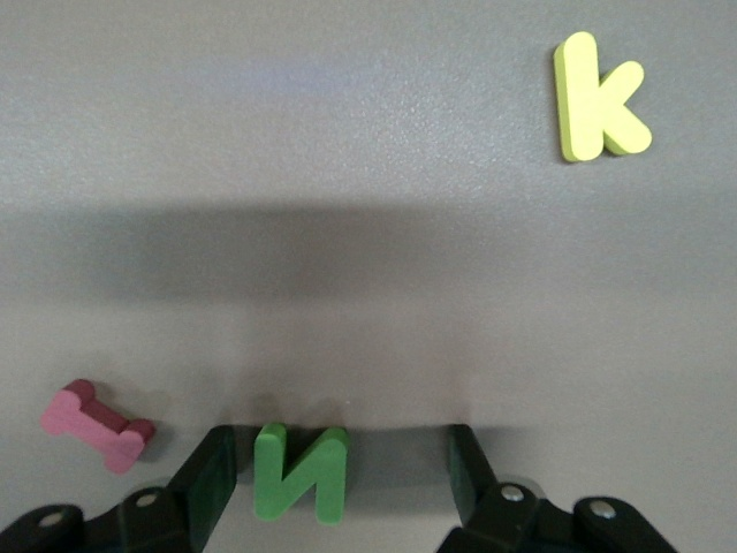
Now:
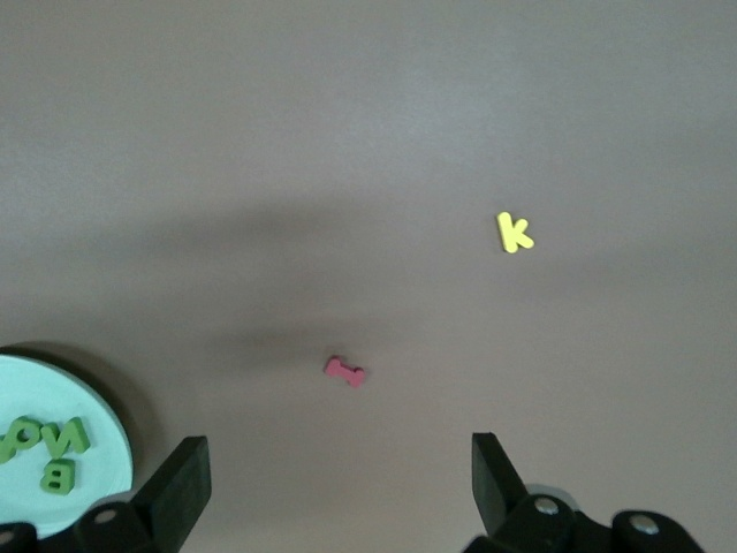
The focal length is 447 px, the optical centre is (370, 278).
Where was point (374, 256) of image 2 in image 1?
[198, 121]
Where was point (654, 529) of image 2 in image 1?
on the gripper
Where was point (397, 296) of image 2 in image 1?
[252, 245]
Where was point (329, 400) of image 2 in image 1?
[62, 491]
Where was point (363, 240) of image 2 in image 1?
[169, 69]
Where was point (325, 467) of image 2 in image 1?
out of view
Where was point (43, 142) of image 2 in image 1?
out of view
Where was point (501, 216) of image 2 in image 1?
[570, 47]
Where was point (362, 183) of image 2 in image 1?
out of view
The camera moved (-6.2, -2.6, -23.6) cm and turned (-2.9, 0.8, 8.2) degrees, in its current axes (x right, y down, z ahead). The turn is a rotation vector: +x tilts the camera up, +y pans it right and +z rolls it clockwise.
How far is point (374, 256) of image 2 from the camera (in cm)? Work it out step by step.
Same point in image 1: (198, 121)
Lens distortion: small
Corrected for the turn = (198, 121) rotated by (2.9, -0.8, -8.2) degrees = (165, 122)
Shift in x = 165 - 374 = -209 px
Pixels from centre = 165 - 370 = -205 px
Depth = (focal length · move right - pixels from centre · move ahead) / shift = (447 · (-6.2) - (-205) · (-23.6)) / (-209) = (-2771.4 - 4838) / (-209) = -7609.4 / (-209) = 36.4 cm
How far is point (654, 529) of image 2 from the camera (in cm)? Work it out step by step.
Same point in image 1: it moves with the camera, so can't triangulate
Estimated depth ≈ 9.2 cm
